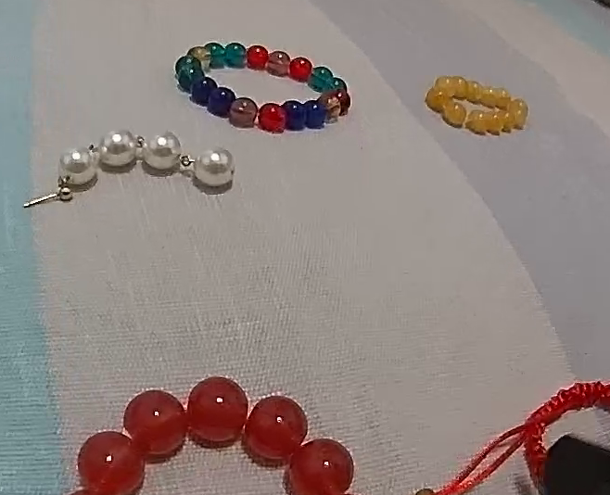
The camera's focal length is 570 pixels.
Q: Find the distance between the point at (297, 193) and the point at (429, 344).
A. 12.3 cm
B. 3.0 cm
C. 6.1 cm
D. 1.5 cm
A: C. 6.1 cm
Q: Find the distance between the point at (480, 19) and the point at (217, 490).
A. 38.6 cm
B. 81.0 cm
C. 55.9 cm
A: A. 38.6 cm
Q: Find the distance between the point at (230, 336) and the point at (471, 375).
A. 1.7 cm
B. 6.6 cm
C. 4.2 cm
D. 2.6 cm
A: B. 6.6 cm
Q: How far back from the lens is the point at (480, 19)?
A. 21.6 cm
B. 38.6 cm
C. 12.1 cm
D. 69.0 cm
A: B. 38.6 cm
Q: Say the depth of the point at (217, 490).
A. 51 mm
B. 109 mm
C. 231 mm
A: B. 109 mm
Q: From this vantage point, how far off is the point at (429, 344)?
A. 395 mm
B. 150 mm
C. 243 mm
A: B. 150 mm
